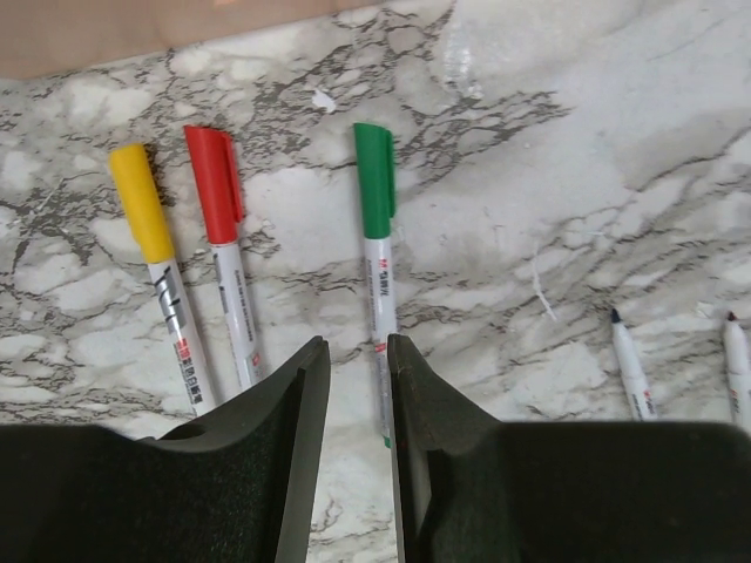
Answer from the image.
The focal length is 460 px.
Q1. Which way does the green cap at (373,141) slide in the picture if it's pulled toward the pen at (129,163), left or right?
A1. left

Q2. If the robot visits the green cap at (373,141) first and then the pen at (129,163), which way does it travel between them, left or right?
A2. left

